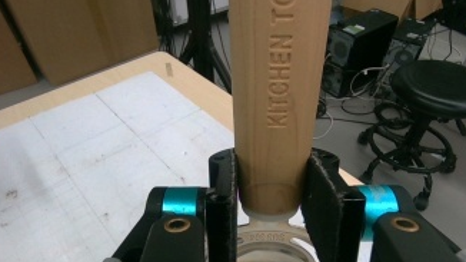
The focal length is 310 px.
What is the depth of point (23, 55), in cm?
165.7
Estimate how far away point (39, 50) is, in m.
1.61
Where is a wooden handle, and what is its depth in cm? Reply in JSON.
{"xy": [279, 19], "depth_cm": 7.7}
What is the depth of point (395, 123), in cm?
146.7
